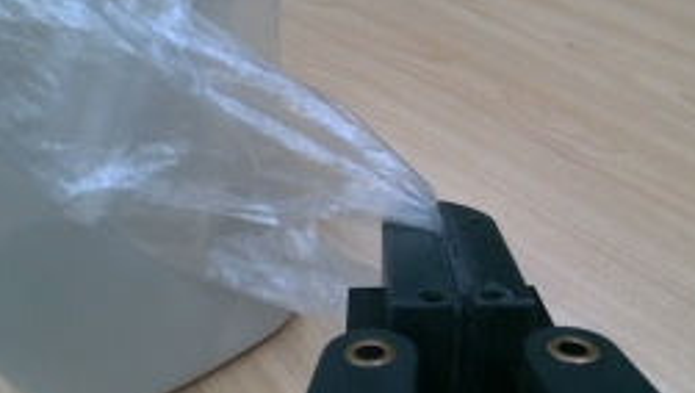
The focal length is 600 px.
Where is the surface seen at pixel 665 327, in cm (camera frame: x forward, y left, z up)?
(21.5, -11.9, -4.9)

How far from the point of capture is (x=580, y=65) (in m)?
0.342

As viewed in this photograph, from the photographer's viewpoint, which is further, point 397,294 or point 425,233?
point 425,233

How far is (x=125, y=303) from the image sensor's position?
0.181 meters

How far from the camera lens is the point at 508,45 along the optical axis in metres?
0.365

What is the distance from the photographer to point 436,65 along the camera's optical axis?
1.179ft

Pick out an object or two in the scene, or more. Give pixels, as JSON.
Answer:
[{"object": "bag", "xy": [142, 117]}]

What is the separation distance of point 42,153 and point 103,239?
2.15 inches

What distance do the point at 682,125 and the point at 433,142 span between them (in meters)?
0.126

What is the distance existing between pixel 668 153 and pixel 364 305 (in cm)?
24.6

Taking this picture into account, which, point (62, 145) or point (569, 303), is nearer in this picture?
point (62, 145)

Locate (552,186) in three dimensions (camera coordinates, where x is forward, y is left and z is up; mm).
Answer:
(274, -95, 4)

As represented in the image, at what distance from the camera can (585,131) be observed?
0.982ft

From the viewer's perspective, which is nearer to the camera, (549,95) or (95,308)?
(95,308)

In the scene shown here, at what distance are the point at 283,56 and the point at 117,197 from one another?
0.275 metres

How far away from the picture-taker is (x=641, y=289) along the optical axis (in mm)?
228

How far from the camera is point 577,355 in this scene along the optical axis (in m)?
0.072

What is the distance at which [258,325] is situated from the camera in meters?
0.223
